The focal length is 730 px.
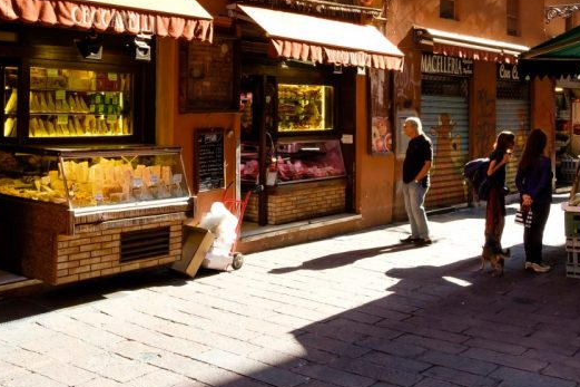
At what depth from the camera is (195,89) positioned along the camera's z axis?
8662mm

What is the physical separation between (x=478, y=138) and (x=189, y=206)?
356 inches

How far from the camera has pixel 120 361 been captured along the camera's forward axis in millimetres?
5454

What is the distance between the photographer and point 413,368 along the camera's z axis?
18.5ft

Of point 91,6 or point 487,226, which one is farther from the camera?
point 487,226

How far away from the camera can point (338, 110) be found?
1196cm

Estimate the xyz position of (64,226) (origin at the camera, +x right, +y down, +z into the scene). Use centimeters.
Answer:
(-212, 32, 669)

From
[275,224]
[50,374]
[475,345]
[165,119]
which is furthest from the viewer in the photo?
[275,224]

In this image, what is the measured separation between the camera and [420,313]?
282 inches

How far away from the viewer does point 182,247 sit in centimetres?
816

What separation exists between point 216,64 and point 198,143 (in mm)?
1016

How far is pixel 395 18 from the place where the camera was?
41.1ft

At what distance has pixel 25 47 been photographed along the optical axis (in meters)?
7.73

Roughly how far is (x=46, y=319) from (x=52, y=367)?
4.03 feet

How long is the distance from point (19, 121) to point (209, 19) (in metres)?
2.43

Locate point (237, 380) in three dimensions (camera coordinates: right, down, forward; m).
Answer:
(-0.38, 1.28, 5.19)

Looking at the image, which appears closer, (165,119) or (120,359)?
(120,359)

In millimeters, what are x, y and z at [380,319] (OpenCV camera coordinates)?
(769, 1109, 6888)

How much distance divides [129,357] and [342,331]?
1.86 meters

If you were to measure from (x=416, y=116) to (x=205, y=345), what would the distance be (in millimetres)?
8270

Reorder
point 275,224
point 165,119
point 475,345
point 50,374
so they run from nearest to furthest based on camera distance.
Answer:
point 50,374 < point 475,345 < point 165,119 < point 275,224

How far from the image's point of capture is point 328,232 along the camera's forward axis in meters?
11.2

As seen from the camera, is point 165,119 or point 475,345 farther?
point 165,119
